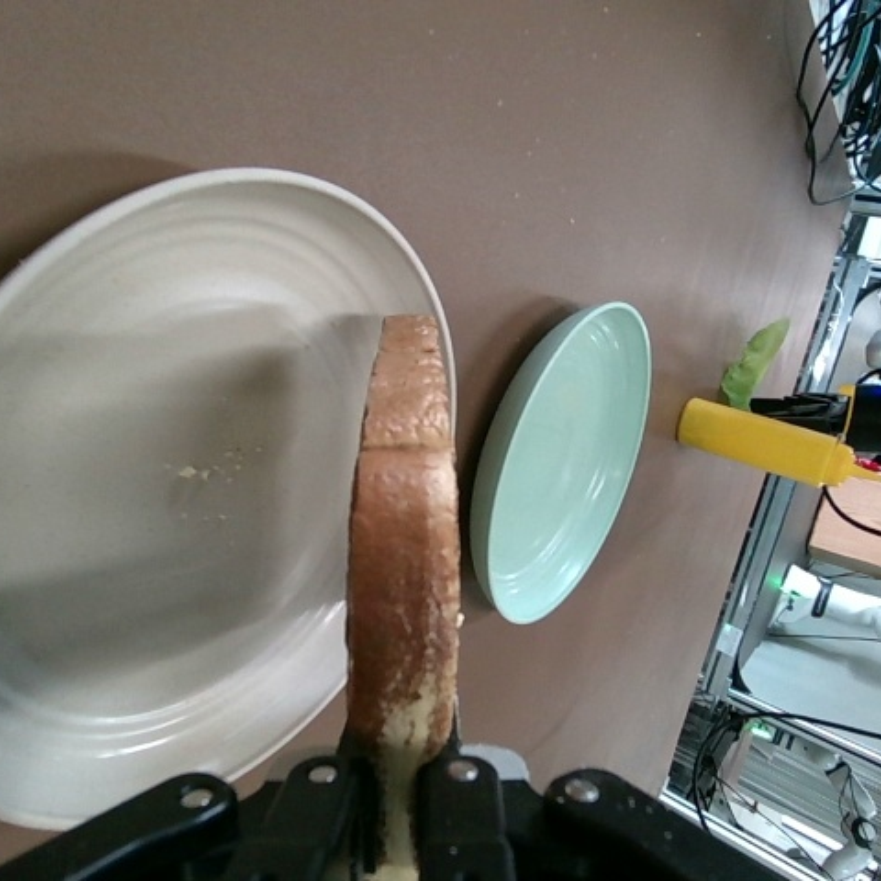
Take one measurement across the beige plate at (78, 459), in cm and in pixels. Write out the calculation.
True size ≈ 18.3 cm
Edge pixels: (45, 829), (222, 171)
Size in pixels = √((222 − 45)² + (829 − 171)²) = 681 px
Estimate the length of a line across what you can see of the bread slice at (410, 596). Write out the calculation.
True size ≈ 1.8 cm
Edge pixels: (347, 595), (459, 597)
Size in pixels = √((459 − 347)² + (597 − 595)²) = 112 px
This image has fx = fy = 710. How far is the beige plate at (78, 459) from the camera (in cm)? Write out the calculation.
Depth = focal length × true size ÷ size in pixels = 710 × 18.3 ÷ 681 = 19.1 cm
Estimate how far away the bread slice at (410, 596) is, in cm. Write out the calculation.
Depth = focal length × true size ÷ size in pixels = 710 × 1.8 ÷ 112 = 11.4 cm
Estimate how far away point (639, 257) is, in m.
0.479
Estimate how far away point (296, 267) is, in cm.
22.4
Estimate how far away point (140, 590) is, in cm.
21.7
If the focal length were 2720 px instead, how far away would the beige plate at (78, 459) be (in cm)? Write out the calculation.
Depth = focal length × true size ÷ size in pixels = 2720 × 18.3 ÷ 681 = 73.1 cm
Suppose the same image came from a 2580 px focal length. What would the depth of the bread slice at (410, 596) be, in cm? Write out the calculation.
Depth = focal length × true size ÷ size in pixels = 2580 × 1.8 ÷ 112 = 41.5 cm
